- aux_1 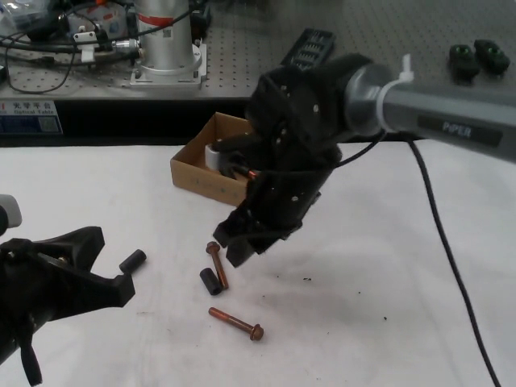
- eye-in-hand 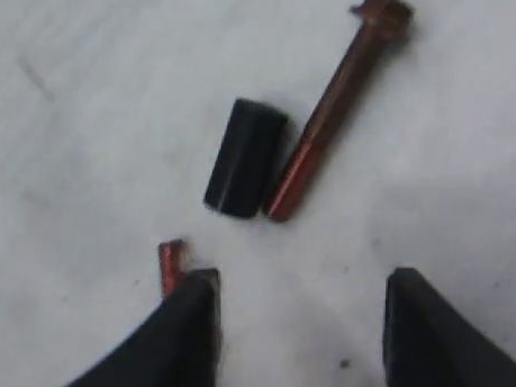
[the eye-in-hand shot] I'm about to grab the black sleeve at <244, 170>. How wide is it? 19 millimeters.
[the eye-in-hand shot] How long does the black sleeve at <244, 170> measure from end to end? 36 millimeters.
